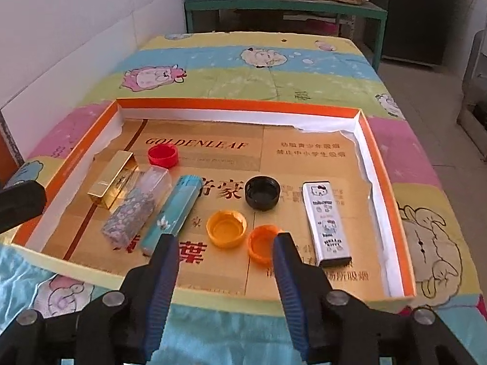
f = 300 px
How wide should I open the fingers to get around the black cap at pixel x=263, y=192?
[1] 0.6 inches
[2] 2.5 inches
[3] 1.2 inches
[3] 1.2 inches

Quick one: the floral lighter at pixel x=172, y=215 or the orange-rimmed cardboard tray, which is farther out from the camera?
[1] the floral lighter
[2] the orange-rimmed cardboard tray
[2] the orange-rimmed cardboard tray

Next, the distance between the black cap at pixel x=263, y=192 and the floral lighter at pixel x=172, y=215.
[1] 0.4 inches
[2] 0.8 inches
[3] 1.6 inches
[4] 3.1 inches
[4] 3.1 inches

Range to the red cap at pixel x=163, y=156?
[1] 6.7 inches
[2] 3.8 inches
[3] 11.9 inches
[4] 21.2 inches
[3] 11.9 inches

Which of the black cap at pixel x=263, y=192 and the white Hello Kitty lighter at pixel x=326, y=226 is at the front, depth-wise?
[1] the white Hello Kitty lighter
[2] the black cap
[1] the white Hello Kitty lighter

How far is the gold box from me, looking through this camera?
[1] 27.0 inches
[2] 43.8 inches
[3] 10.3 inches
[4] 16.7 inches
[3] 10.3 inches

